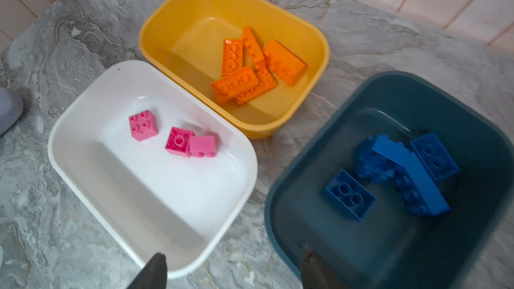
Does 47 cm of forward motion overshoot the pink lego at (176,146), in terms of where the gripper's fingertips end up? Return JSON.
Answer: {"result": true}
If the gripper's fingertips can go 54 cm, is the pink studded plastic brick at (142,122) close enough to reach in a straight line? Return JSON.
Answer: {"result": true}
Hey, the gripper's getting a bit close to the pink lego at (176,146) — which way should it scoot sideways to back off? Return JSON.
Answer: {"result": "right"}
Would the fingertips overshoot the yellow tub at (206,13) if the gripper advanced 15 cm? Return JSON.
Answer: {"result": false}
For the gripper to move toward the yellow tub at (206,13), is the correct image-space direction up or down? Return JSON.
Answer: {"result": "up"}
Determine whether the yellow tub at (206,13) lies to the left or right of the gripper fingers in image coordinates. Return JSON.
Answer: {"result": "left"}
